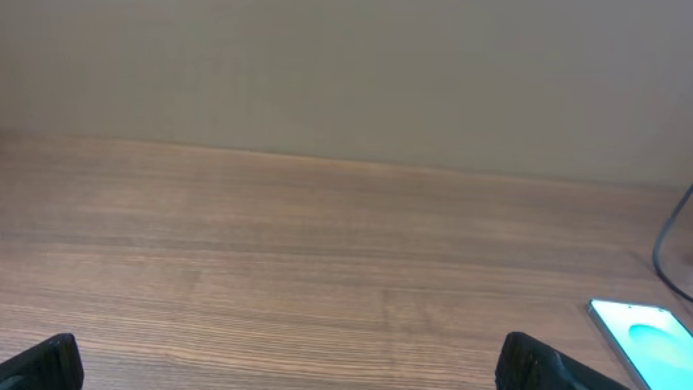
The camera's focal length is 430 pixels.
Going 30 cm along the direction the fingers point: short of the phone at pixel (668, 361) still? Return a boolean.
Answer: False
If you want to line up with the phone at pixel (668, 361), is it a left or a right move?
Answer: Right.
